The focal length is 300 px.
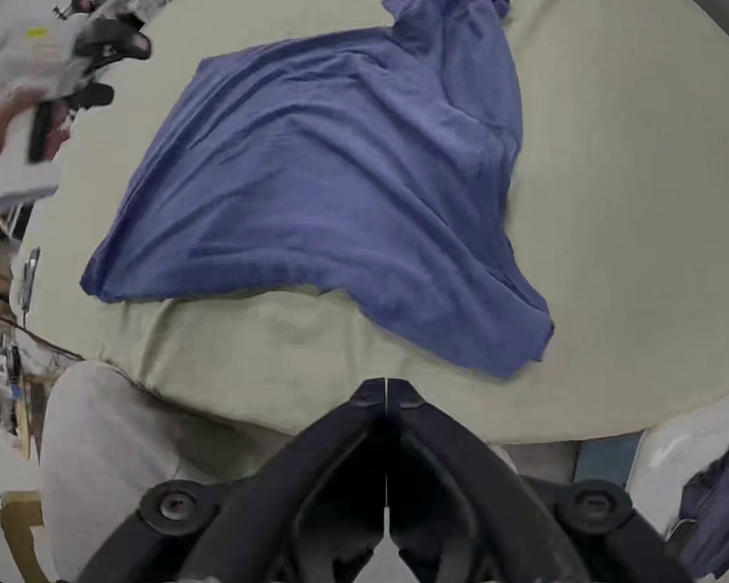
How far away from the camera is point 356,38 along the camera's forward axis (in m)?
0.278

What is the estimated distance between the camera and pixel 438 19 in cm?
25.2

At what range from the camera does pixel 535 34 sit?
0.748 feet

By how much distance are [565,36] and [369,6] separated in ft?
0.934

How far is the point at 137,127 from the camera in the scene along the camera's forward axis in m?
0.400

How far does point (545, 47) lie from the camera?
0.222 meters

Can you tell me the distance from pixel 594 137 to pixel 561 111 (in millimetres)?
42

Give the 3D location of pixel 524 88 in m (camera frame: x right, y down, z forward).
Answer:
(0.161, -0.200, 0.227)

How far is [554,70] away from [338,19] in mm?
311

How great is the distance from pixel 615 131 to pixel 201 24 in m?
0.880

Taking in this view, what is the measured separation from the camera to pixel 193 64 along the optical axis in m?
0.403

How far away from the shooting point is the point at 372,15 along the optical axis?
292 mm

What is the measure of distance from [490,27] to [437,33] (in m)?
0.064

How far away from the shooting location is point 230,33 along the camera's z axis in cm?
40.0

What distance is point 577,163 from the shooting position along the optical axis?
0.707 ft

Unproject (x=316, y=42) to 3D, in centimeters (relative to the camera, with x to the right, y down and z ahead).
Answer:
(-6.6, -30.3, 28.3)

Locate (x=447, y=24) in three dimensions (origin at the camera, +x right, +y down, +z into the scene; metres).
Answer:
(0.095, -0.311, 0.251)
